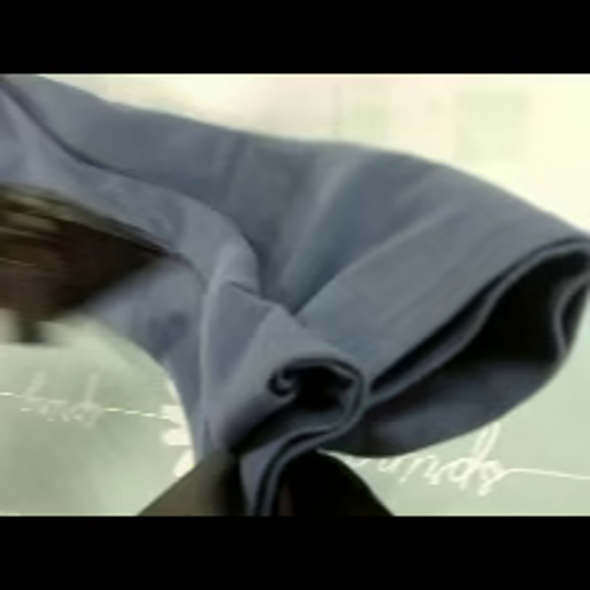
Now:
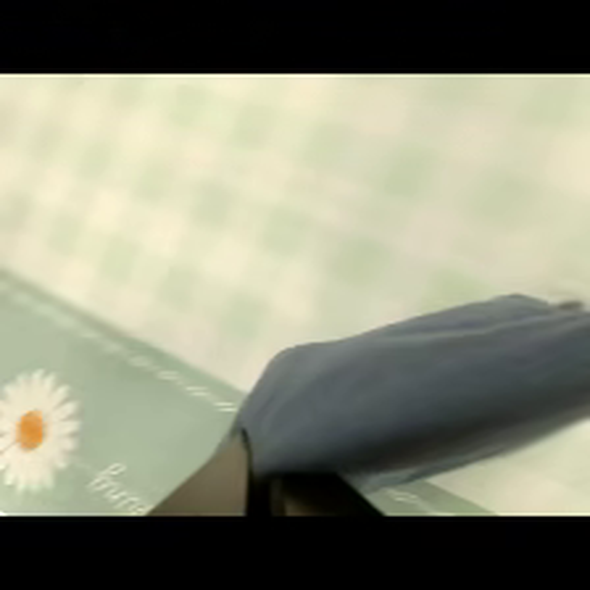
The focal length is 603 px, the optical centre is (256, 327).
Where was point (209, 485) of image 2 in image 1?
on the gripper
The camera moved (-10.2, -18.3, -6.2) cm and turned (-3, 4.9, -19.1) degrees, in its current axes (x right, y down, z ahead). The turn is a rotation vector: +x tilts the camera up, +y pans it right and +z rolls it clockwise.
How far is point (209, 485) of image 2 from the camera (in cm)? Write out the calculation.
In image 1: it moves with the camera, so can't triangulate
Estimated depth ≈ 14.7 cm
